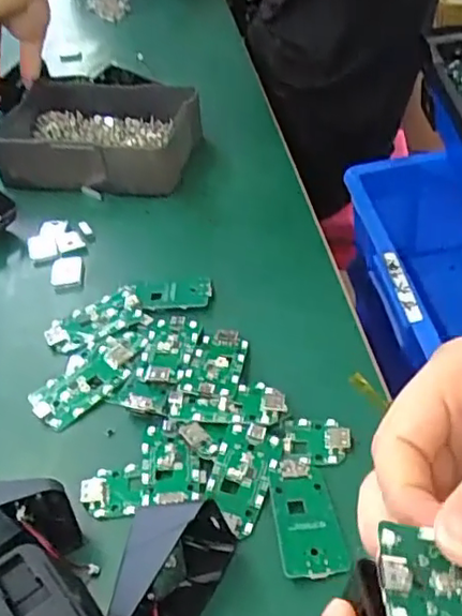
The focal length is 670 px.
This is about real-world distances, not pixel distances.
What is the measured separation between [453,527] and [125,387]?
0.253 metres

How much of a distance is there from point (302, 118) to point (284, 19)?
15.0cm

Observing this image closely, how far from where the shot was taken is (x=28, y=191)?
1.937 feet

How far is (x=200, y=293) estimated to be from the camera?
460 mm

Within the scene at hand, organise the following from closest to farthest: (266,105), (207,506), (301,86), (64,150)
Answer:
(207,506) → (64,150) → (266,105) → (301,86)

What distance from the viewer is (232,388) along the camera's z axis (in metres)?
0.384

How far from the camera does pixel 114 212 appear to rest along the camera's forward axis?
55.3cm

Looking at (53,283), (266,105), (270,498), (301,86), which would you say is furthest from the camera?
(301,86)

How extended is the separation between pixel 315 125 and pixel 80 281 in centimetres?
49.5

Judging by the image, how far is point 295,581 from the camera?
0.990ft

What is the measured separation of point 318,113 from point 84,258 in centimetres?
48.1

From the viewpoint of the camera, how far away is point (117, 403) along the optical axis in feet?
1.286

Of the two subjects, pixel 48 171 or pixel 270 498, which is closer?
pixel 270 498

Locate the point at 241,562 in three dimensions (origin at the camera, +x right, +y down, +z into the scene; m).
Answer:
(0.005, 0.124, 0.315)

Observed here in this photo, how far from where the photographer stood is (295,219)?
21.29 inches

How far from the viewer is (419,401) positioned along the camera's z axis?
0.222m

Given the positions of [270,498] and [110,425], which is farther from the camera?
[110,425]

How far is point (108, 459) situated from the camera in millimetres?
366

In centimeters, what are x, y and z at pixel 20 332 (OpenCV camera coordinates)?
(-14.2, 1.7, 45.9)

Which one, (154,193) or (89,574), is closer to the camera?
(89,574)

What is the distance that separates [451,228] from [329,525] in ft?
1.924

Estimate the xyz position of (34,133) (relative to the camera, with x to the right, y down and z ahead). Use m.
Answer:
(-0.184, -0.163, 0.647)

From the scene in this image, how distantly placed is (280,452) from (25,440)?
147 millimetres
